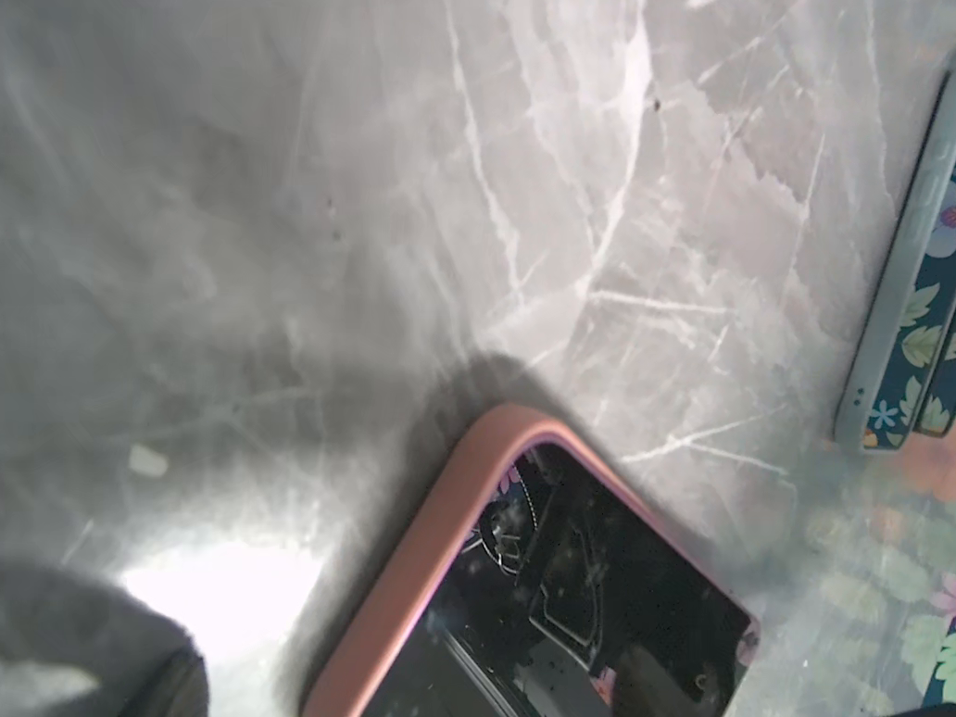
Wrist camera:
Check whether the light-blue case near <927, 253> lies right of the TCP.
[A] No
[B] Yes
B
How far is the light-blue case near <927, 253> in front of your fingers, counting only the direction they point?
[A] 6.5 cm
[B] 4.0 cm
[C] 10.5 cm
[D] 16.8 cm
D
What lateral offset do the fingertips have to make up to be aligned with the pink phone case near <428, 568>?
0.4 cm to the right
